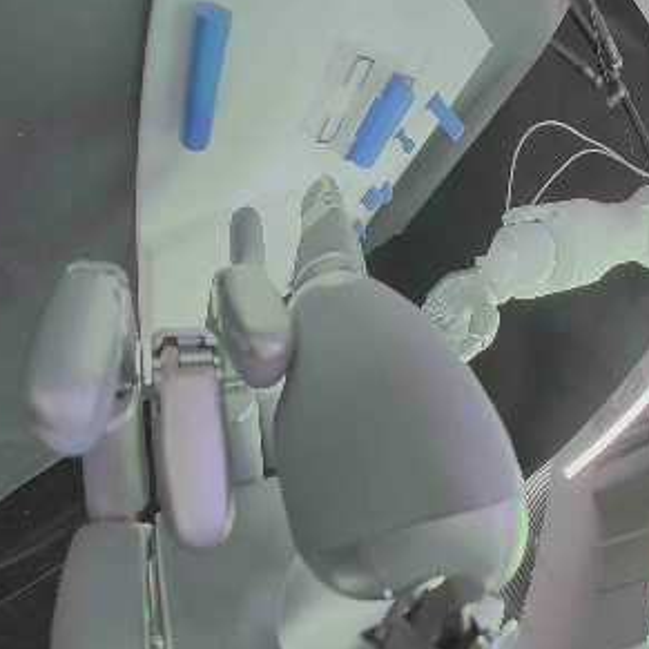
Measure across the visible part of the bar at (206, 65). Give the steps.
Physical span ≈ 5.0 cm
Edges: (198, 151), (213, 4)
Span in pixels = √((213 - 198)² + (151 - 4)²) = 148 px
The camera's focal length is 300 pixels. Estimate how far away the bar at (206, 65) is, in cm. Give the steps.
Depth = focal length × physical span / span in pixels = 300 × 5.0 / 148 = 10.1 cm
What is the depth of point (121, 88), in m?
0.093
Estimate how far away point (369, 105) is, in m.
0.192
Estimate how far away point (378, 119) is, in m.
0.197
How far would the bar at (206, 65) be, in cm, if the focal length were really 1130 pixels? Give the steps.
Depth = focal length × physical span / span in pixels = 1130 × 5.0 / 148 = 38.2 cm
